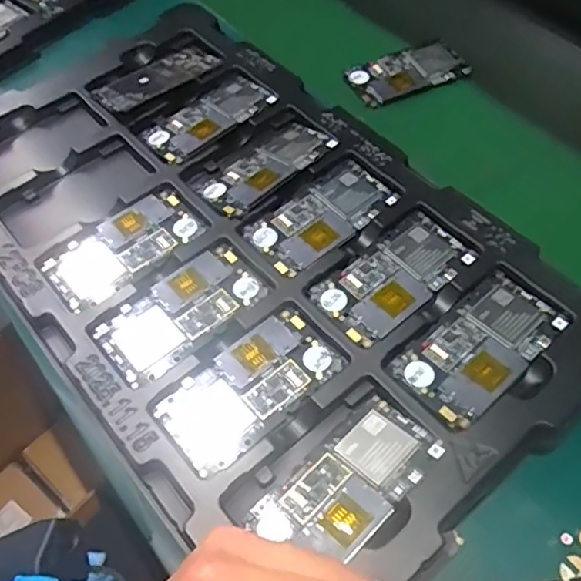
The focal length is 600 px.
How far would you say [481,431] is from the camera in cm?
38.6

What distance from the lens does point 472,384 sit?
403mm

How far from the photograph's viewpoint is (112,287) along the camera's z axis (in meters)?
0.471

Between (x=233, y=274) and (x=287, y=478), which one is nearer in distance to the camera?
(x=287, y=478)

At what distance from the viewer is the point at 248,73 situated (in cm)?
59.7

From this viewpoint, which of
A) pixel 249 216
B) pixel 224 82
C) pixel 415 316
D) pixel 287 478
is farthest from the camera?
pixel 224 82

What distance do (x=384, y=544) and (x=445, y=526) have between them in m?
0.046

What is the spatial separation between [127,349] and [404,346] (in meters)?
0.201

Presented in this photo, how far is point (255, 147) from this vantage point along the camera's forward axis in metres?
0.544

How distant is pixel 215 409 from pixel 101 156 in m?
0.277

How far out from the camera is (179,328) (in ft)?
1.470

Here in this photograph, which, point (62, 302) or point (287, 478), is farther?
point (62, 302)

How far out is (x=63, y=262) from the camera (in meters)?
0.487

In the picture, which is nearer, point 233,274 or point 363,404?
point 363,404

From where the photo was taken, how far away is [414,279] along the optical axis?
460 mm

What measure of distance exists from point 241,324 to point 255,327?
1.1 cm

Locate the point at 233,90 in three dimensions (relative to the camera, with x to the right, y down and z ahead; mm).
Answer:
(-56, -195, 584)

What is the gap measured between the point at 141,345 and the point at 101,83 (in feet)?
0.993

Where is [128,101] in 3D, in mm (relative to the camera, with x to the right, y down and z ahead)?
(-157, -183, 579)

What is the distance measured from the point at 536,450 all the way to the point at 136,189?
1.230 ft

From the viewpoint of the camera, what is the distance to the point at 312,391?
41.6 centimetres

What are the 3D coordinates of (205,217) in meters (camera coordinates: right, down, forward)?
(-0.072, -0.062, 0.505)

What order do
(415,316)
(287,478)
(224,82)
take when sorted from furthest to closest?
(224,82) → (415,316) → (287,478)
